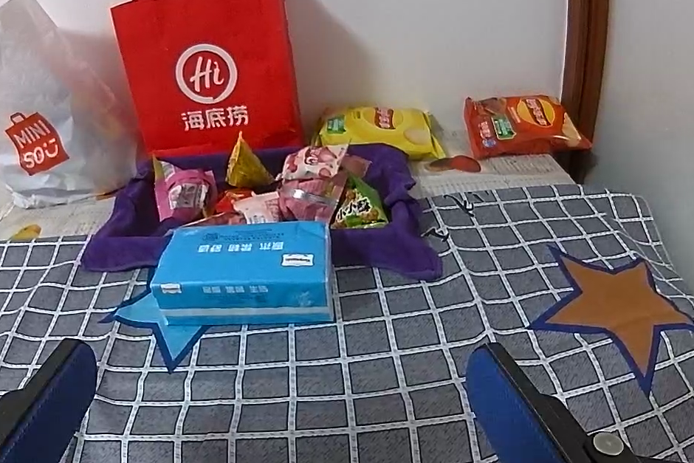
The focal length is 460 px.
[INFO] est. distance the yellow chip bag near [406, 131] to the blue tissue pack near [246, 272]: 14 inches
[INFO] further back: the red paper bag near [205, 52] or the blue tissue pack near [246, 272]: The red paper bag
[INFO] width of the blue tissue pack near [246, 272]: 4 inches
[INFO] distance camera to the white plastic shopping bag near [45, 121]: 23 inches
